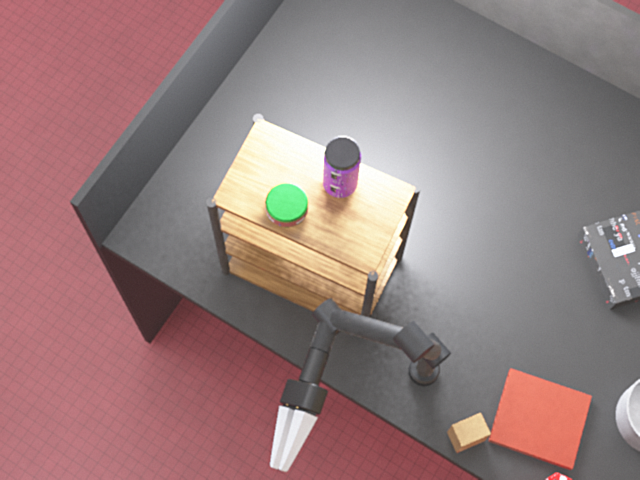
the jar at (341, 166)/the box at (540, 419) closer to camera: The jar
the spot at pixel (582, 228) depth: 2.5m
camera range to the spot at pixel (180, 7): 3.8m
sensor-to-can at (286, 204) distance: 2.1m
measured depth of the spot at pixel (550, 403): 2.4m
